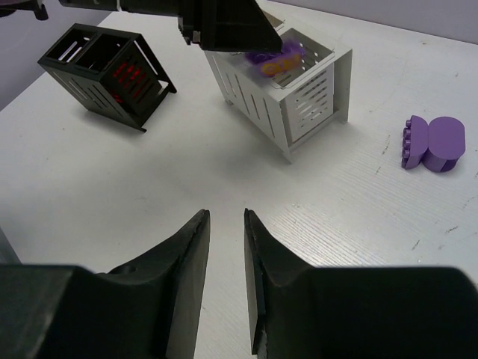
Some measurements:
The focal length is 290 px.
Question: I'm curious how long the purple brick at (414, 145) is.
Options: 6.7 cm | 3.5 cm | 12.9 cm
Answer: 6.7 cm

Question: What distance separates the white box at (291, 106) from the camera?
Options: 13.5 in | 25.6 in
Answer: 13.5 in

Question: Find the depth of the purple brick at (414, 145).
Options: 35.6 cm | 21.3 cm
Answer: 35.6 cm

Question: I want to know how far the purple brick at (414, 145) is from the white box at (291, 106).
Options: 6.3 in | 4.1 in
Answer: 6.3 in

